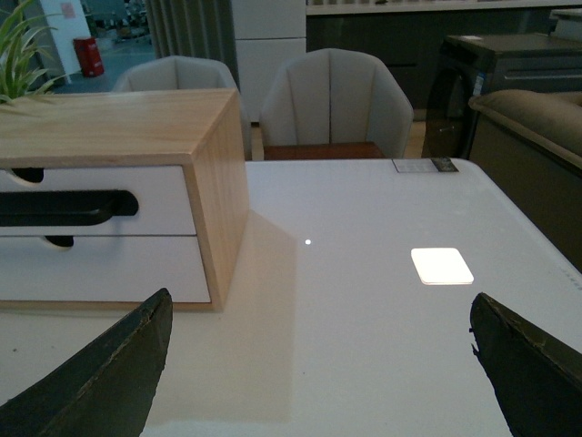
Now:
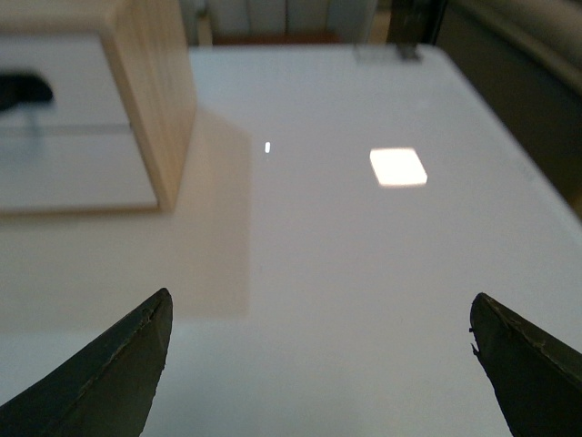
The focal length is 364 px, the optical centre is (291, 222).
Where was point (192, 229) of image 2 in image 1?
[240, 328]
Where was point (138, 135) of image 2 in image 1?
[202, 241]
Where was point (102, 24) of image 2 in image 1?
[185, 157]
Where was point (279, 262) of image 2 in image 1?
[323, 365]
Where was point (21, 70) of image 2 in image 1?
[118, 191]
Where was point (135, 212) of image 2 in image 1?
[189, 309]
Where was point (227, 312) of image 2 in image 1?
[271, 416]
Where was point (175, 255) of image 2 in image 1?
[224, 353]
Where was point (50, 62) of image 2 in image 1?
[141, 184]
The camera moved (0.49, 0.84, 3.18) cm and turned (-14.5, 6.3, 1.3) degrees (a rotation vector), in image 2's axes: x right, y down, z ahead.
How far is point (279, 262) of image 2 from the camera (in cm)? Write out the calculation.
In image 1: (323, 365)
Lens distortion: small
With the camera's turn undone = (323, 365) rotated by (14.5, -6.3, -1.3) degrees = (284, 266)
Shift in x = 284 − 279 = 5 px, too small to triangulate
Depth by eye ≈ 40.2 cm
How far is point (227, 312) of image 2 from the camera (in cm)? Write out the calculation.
In image 1: (271, 416)
Lens distortion: small
With the camera's turn undone = (271, 416) rotated by (14.5, -6.3, -1.3) degrees = (237, 312)
Shift in x = 237 − 227 = 10 px
Pixels from centre = 237 − 291 = -54 px
Depth = (focal length × move right − pixels from centre × move ahead) / shift = (364 × 0.49 − (-54) × 3.18) / 10 = (178.36 − (-171.72)) / 10 = 350.08 / 10 = 35.0 cm
